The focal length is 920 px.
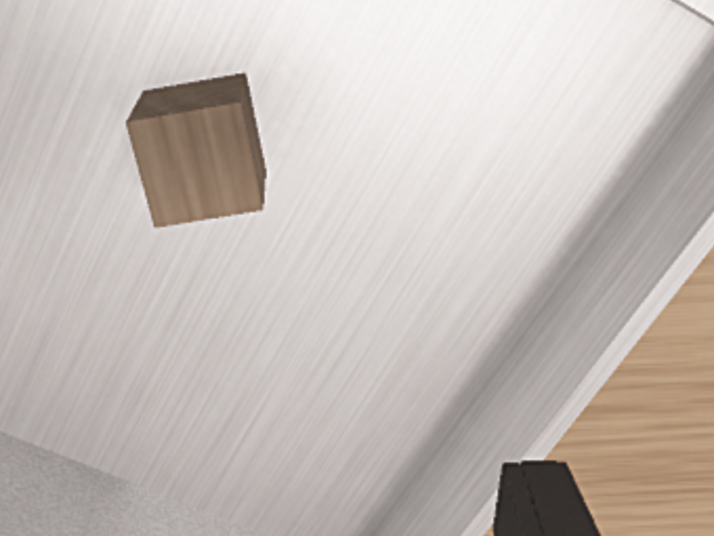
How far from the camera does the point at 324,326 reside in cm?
26.8

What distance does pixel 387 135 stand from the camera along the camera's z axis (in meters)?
0.24

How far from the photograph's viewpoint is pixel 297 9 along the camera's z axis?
0.23 metres

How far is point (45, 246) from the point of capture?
9.91 inches

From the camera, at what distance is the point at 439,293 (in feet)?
0.87

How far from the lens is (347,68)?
23.5 cm

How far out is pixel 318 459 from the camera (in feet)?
0.95

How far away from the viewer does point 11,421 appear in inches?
10.90
